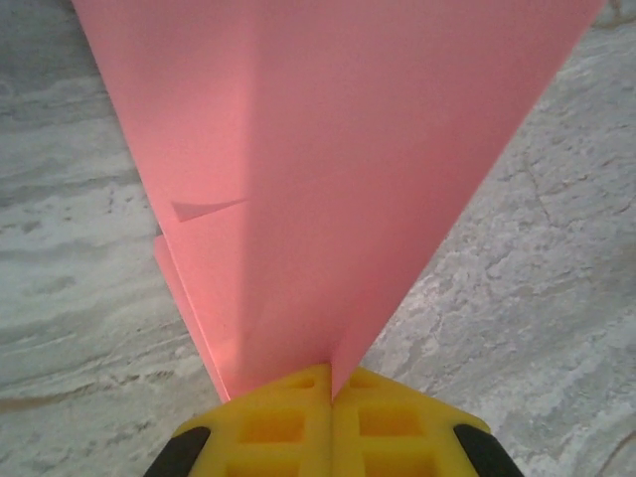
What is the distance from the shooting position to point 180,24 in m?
0.078

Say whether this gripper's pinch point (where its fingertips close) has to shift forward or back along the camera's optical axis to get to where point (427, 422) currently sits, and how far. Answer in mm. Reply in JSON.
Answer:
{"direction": "back", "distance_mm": 29}

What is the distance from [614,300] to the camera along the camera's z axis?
126 millimetres

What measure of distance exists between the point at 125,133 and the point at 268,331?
0.051m

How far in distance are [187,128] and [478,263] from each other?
8.2 centimetres

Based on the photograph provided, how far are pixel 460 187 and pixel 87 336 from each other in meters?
0.095

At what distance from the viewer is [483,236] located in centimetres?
10.9

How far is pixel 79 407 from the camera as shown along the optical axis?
0.079m

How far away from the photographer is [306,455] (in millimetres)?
56

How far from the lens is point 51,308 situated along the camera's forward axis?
76 millimetres

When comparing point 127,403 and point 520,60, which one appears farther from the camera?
point 520,60

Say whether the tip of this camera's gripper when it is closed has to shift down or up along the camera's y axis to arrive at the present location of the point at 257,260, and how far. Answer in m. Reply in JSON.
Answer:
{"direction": "up", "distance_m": 0.030}

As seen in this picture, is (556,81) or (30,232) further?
(556,81)

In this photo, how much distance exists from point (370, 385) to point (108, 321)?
0.055 m

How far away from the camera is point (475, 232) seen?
108 mm

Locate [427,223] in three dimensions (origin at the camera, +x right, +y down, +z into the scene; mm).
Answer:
(27, -4, 101)

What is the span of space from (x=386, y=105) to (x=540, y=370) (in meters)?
0.091

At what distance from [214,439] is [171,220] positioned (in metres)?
0.044

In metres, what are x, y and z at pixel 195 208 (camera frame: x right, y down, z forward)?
(-0.027, -0.007, 0.082)

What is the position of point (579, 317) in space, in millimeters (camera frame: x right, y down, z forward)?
(81, 25, 122)

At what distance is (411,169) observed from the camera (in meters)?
0.100

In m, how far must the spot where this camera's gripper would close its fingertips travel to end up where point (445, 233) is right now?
0.050

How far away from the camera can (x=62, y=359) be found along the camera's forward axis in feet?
0.254

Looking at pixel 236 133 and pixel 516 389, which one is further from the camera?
pixel 516 389

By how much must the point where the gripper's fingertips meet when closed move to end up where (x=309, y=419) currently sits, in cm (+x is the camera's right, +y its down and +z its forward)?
(-0.4, -0.4, -2.7)
